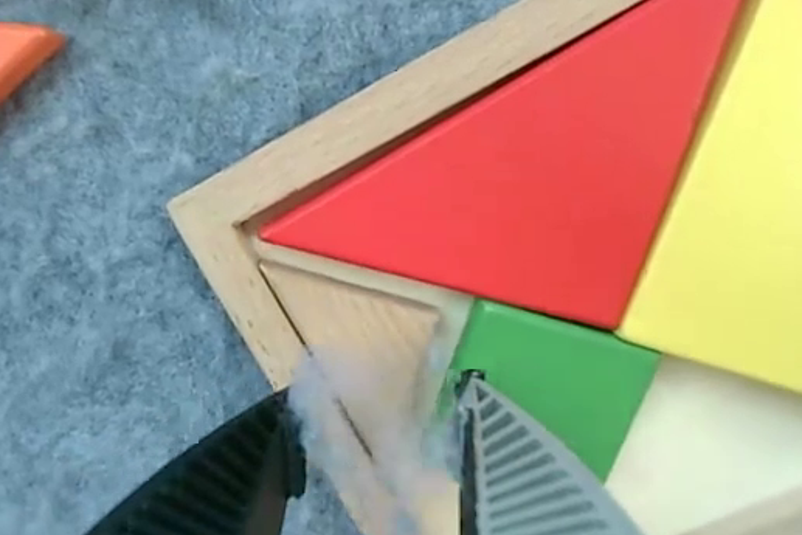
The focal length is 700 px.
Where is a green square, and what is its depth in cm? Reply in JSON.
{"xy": [557, 390], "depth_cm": 13.0}
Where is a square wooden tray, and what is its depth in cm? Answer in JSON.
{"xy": [225, 233], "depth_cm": 12.7}
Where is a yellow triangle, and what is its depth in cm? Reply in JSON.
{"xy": [751, 219], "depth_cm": 12.1}
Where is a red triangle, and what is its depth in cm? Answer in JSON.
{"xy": [518, 186], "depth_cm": 12.2}
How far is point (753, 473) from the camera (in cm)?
14.1
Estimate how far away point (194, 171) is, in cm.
13.3
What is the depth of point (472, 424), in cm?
11.3
